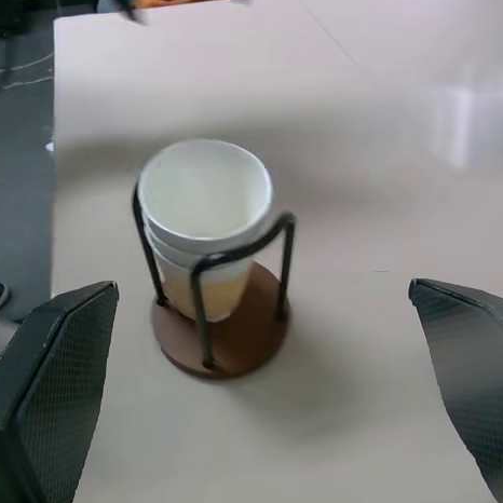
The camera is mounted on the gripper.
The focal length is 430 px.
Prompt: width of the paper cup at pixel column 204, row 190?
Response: 6.9 centimeters.

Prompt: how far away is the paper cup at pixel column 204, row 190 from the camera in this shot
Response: 24.8 centimeters.

